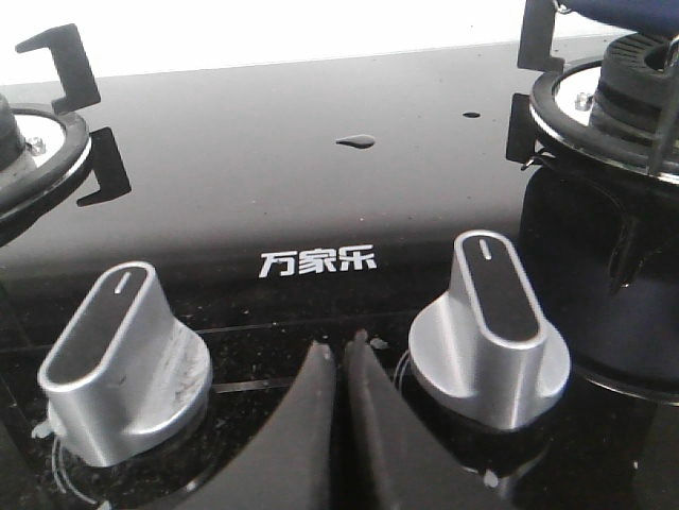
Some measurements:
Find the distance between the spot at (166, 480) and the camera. 138 mm
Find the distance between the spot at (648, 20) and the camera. 237 mm
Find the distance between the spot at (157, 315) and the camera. 145 mm
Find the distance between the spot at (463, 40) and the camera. 523 mm
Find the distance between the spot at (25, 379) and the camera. 171 mm
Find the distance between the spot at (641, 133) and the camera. 253 mm
